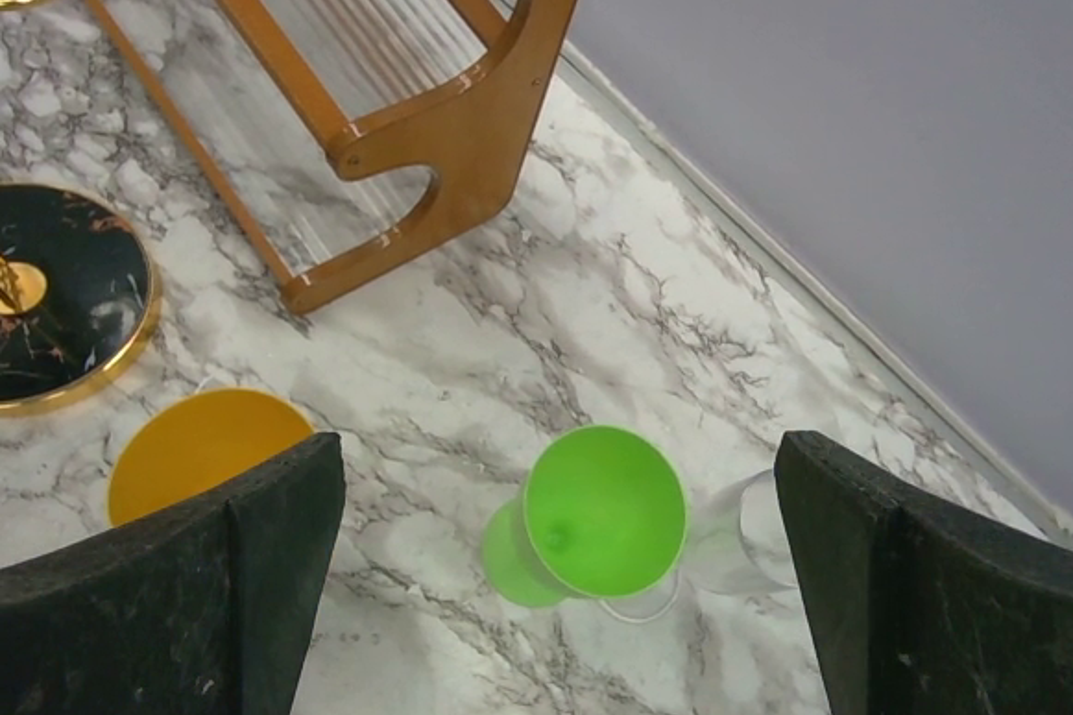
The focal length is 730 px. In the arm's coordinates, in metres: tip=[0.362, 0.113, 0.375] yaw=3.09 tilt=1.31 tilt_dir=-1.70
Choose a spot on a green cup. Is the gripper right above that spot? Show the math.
Green cup: pixel (593, 527)
Going straight down, the gripper lands at: (417, 603)
Offset right in the image ≈ 0.093 m
Offset up in the image ≈ 0.038 m
Image right, in the arm's axes = (cos(yaw), sin(yaw)) = (cos(3.09), sin(3.09)) = (-0.999, 0.052)
Image up, in the arm's axes = (-sin(yaw), cos(yaw)) = (-0.052, -0.999)
Move = offset right * image right + offset up * image up = 0.093 * (-0.999, 0.052) + 0.038 * (-0.052, -0.999) = (-0.095, -0.033) m
New position = tip + move = (0.362, 0.113) + (-0.095, -0.033) = (0.267, 0.080) m
Distance to move = sqrt((-0.095)^2 + (-0.033)^2) = 0.101 m
Lined up (within 0.02 m)? 0.101 >= 0.02, so no
